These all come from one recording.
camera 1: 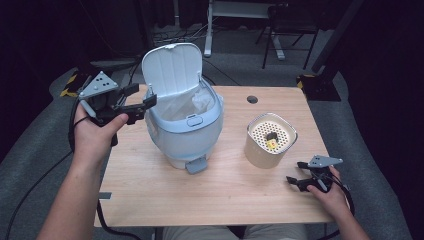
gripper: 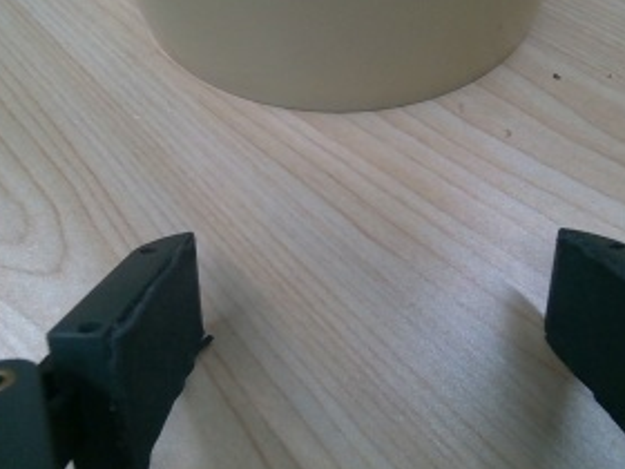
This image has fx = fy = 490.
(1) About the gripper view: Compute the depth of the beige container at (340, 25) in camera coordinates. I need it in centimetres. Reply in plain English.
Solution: Judging by eye, the beige container at (340, 25) is 10.7 cm from the camera.
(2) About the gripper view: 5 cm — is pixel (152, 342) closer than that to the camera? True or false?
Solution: false
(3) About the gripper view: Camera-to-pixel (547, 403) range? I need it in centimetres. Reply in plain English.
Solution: Pixel (547, 403) appears at a camera distance of 9.4 cm.
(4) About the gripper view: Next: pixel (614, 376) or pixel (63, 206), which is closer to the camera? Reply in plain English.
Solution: Between pixel (63, 206) and pixel (614, 376), the nearer to the camera turns out to be pixel (614, 376).
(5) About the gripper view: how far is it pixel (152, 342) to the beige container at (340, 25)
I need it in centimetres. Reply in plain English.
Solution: The vector from pixel (152, 342) to the beige container at (340, 25) has a length of 7.8 cm.
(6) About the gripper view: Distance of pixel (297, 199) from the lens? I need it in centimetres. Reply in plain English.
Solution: The picture puts pixel (297, 199) at a depth of 11.9 cm.
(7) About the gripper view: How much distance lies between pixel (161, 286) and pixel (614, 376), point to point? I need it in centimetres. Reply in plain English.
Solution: The Euclidean distance from pixel (161, 286) to pixel (614, 376) measures 6.8 cm.
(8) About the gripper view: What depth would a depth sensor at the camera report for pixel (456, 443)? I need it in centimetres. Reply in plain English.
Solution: The camera is separated from pixel (456, 443) by 9.2 cm.
